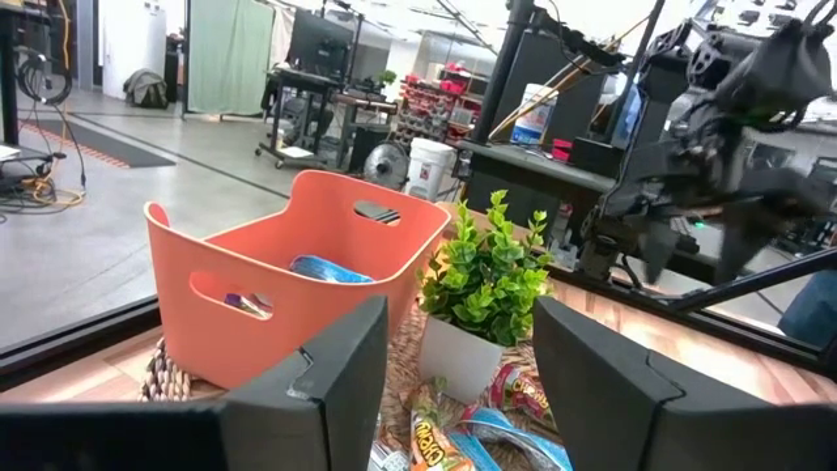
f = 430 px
Would a small pan to the right move the orange bin at column 225, row 344 closer to the edge of the picture? Answer in JSON. Answer: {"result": "yes"}
To blur out the part of the orange bin at column 225, row 344 for privacy, which half of the image should I blur, left or right? Answer in JSON. Answer: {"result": "left"}
